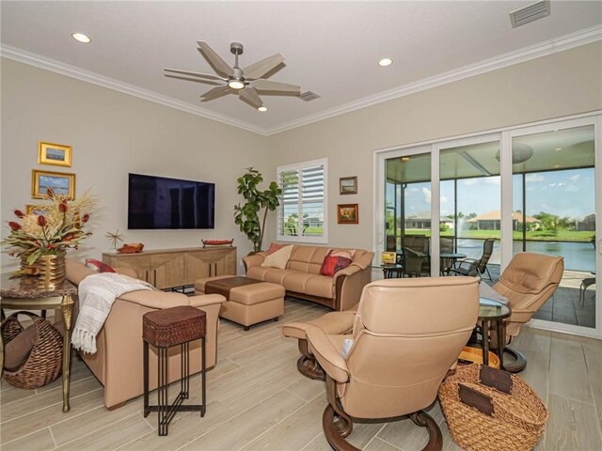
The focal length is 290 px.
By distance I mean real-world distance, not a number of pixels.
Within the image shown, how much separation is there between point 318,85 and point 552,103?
2.96m

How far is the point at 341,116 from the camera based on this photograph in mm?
5387

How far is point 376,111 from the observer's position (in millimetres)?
4922

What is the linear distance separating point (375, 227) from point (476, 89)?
2.39 meters

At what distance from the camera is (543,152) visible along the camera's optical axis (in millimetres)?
3619

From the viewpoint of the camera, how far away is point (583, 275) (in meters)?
3.39

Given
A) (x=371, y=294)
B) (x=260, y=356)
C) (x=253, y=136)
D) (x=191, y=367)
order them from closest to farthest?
(x=371, y=294)
(x=191, y=367)
(x=260, y=356)
(x=253, y=136)

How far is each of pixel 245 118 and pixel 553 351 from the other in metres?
5.87

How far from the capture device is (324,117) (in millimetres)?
5633

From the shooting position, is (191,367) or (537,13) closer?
(191,367)

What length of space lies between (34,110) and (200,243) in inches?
118

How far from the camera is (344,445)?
1641 millimetres

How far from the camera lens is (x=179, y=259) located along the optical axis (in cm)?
475

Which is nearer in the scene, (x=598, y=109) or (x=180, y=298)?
(x=180, y=298)

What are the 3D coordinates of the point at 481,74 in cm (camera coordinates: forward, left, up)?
(390, -239, 200)

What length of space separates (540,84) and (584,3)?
0.85 meters

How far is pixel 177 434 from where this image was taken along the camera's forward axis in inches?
70.4

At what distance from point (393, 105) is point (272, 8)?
2.58 m

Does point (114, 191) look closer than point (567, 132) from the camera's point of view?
No

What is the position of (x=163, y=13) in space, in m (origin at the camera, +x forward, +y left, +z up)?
(2.92, 1.37, 2.11)

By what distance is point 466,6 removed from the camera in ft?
9.22

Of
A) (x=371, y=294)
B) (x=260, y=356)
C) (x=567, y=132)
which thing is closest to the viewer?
(x=371, y=294)

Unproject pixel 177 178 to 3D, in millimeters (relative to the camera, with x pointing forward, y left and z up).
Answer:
(5227, 2195, 843)
